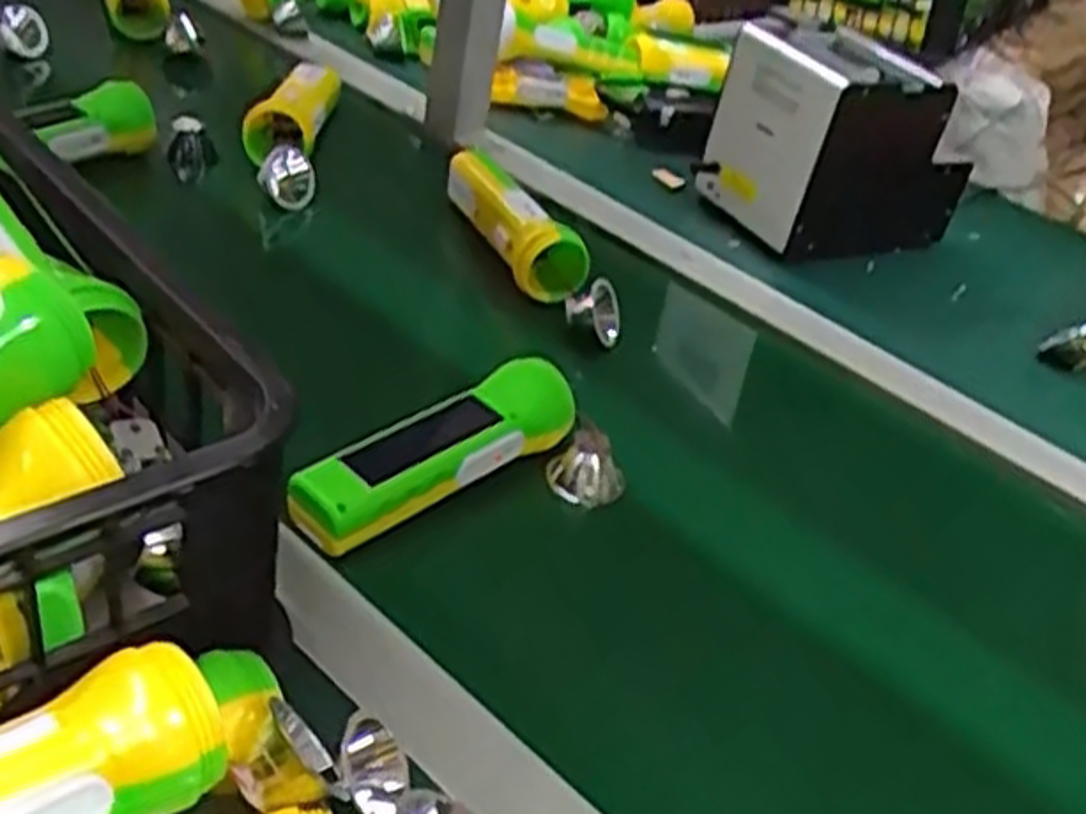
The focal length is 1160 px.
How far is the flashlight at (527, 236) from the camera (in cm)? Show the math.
Edge pixels: (450, 161), (580, 290)
Physical span ≈ 13.2 cm
Span in pixels = sqrt((580 - 450)^2 + (290 - 161)^2) = 183 px
Distance = focal length * physical span / span in pixels = 1160 * 13.2 / 183 = 83.7 cm
